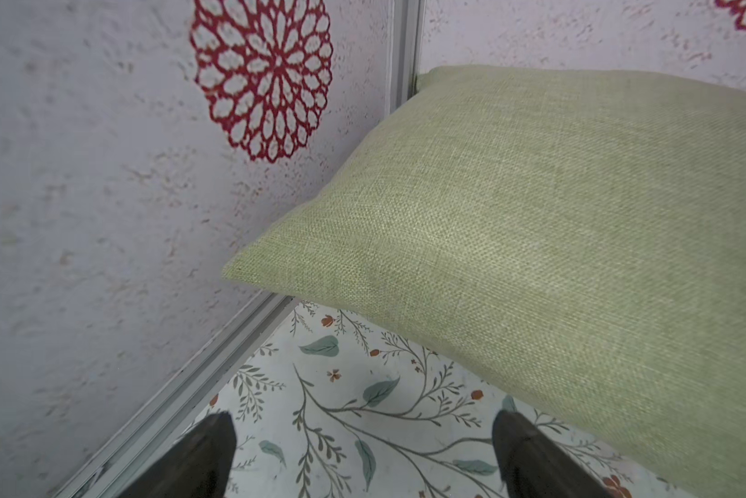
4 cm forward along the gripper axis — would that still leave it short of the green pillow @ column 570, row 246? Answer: yes
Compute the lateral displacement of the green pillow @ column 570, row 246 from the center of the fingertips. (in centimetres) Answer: 9.9 cm right
